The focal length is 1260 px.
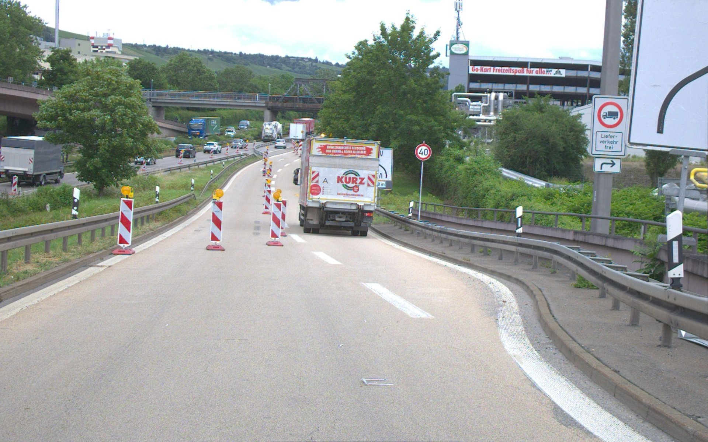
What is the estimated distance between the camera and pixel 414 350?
12638mm

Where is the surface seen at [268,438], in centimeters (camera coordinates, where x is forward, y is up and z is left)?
(804, -140, 53)

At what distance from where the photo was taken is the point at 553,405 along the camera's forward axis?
9.55 metres

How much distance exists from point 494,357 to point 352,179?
32554 mm

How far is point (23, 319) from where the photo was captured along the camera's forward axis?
14.5 m

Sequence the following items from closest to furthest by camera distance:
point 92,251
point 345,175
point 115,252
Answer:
point 92,251 < point 115,252 < point 345,175

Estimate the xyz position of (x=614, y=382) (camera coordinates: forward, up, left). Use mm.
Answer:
(10148, -1326, -2110)

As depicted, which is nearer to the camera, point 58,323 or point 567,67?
point 567,67

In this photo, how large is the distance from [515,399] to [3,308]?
8005mm

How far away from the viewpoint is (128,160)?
70.4m

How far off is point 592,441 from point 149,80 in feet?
206

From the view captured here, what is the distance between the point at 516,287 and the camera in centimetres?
2179

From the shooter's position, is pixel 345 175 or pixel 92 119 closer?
pixel 345 175

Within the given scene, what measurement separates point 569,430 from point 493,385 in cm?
194

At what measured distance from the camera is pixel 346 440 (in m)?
7.93

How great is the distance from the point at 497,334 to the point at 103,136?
2302 inches

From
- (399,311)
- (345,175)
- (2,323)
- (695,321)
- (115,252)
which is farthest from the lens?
(345,175)

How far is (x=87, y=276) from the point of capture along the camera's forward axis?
2097 centimetres

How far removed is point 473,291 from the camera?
2062 cm

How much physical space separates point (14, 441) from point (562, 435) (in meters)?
3.51

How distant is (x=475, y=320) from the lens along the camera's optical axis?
15842 millimetres

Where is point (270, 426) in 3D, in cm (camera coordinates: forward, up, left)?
(838, -139, 54)

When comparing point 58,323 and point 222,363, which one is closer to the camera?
point 222,363
